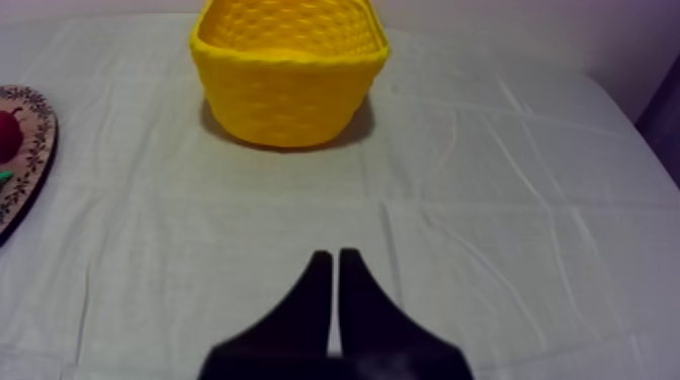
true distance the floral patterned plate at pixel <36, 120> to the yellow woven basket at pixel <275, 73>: 29.3 centimetres
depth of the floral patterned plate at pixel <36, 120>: 33.2 centimetres
